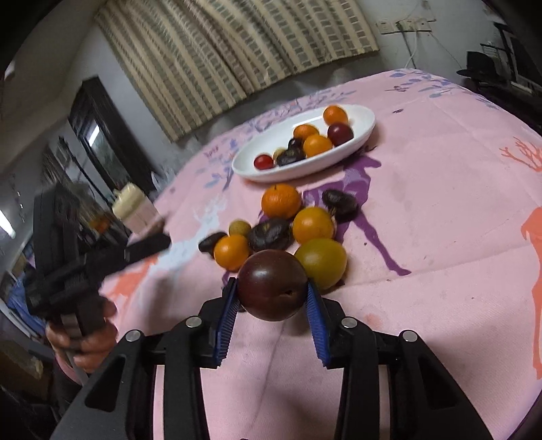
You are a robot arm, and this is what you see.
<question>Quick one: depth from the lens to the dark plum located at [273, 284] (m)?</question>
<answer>About 0.103 metres.</answer>
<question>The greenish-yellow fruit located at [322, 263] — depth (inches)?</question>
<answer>About 5.2 inches.</answer>
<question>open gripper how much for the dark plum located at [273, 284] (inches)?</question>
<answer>About 1.5 inches.</answer>
